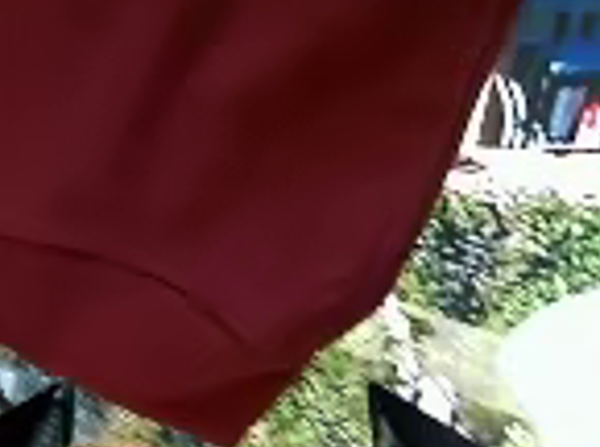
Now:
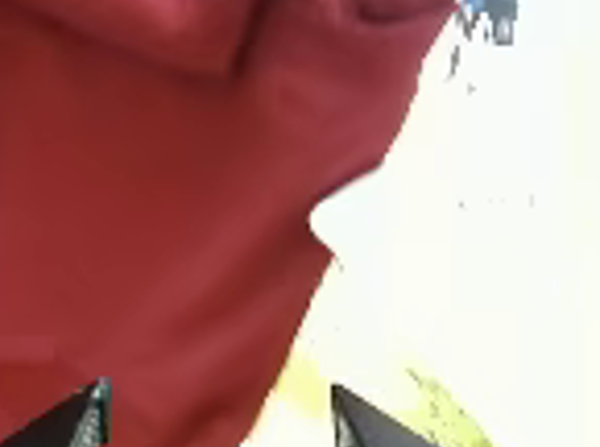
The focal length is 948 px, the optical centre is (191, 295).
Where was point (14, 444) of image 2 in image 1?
on the gripper
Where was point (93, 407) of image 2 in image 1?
on the gripper
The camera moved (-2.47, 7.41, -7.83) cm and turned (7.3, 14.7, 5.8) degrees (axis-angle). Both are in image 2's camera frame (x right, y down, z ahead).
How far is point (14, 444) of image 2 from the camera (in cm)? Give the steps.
Same point in image 1: it moves with the camera, so can't triangulate
Depth ≈ 13.7 cm
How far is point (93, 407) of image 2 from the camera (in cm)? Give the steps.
Same point in image 1: it moves with the camera, so can't triangulate
Depth ≈ 15.3 cm
